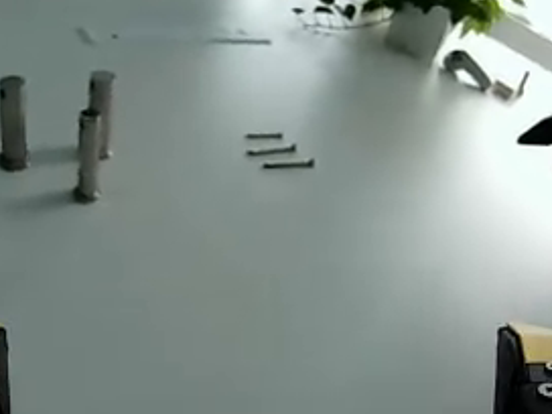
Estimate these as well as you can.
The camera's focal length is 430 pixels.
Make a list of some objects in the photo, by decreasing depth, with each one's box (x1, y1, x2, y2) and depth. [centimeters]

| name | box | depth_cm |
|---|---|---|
| metal cylinder | [87, 71, 116, 158] | 28.5 |
| metal cylinder | [73, 110, 101, 203] | 24.4 |

